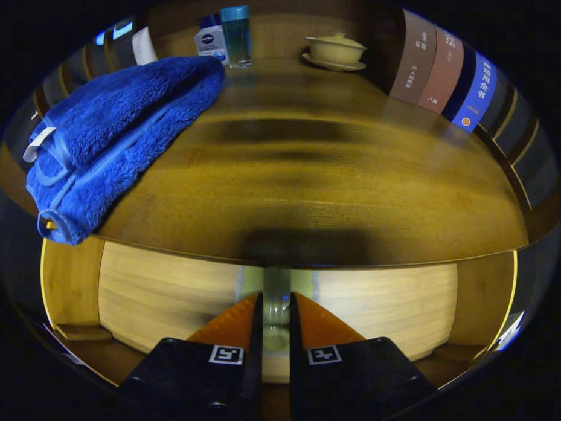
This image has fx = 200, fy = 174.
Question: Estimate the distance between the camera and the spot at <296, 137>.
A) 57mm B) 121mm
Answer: B

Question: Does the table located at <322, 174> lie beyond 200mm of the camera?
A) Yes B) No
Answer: B

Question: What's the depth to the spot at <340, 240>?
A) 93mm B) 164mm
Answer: A

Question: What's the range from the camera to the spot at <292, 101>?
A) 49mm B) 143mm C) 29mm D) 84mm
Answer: B

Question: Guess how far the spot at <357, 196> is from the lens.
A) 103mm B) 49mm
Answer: A

